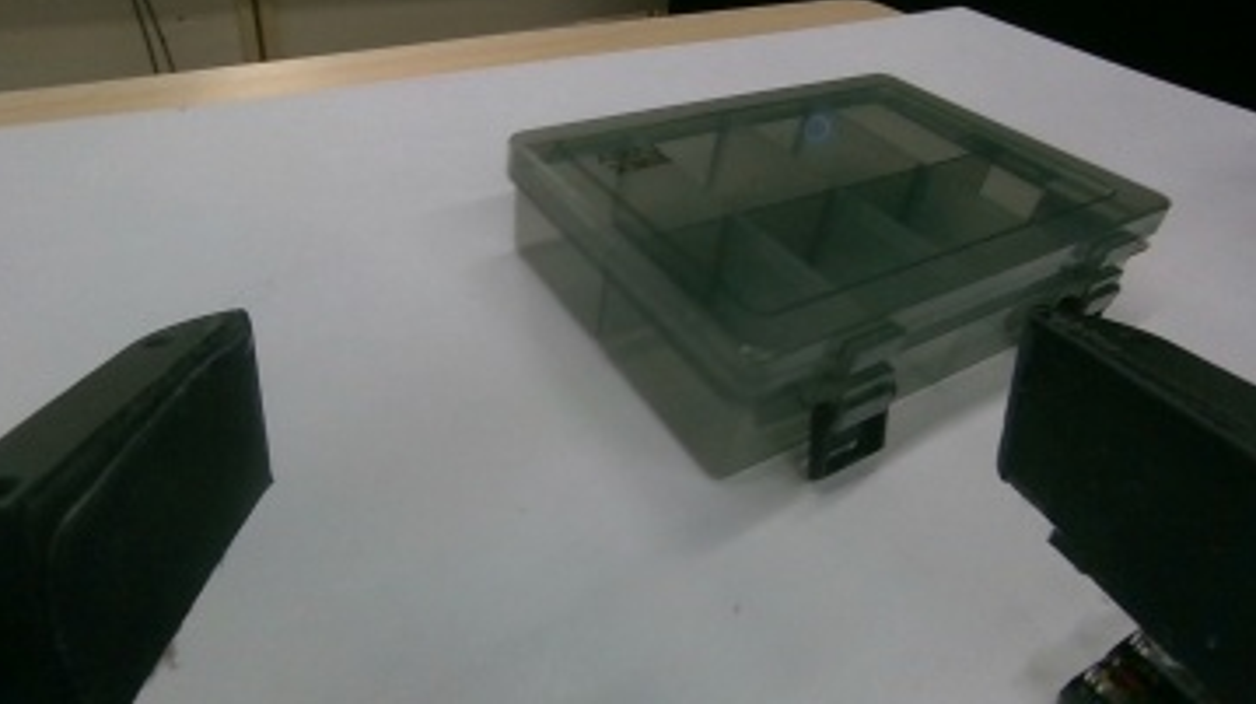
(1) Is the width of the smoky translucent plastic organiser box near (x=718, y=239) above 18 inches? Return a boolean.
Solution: False
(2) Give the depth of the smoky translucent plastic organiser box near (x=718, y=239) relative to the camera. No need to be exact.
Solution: Looks like 24 centimeters.
